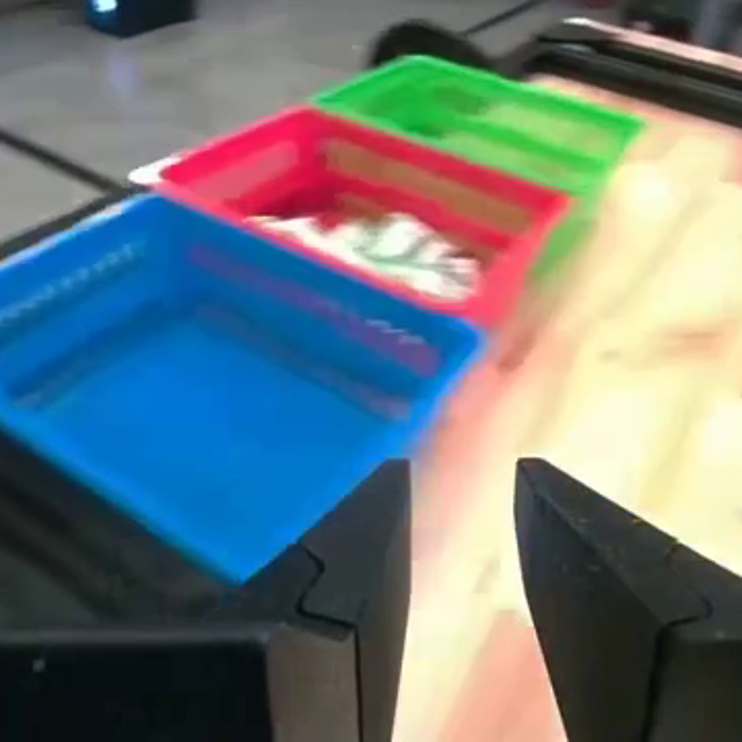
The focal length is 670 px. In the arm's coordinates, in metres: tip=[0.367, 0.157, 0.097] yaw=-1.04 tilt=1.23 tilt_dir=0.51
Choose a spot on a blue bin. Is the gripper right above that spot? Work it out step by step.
Blue bin: pixel (198, 367)
Going straight down, the gripper lands: below the picture
Gap right in the picture ≈ -0.090 m
Gap up in the picture ≈ 0.139 m
Picture right, in the arm's axes = (cos(yaw), sin(yaw)) = (cos(-1.04), sin(-1.04)) = (0.506, -0.862)
Picture up, in the arm's axes = (-sin(yaw), cos(yaw)) = (0.862, 0.506)
Move = gap right × picture right + gap up × picture up = -0.090 × (0.506, -0.862) + 0.139 × (0.862, 0.506) = (0.074, 0.148) m
Goal = tip + move = (0.367, 0.157) + (0.074, 0.148) = (0.441, 0.305) m
Distance to move = √(0.074² + 0.148²) = 0.165 m
Lined up (within 0.02 m)? 0.165 ≥ 0.02, so no
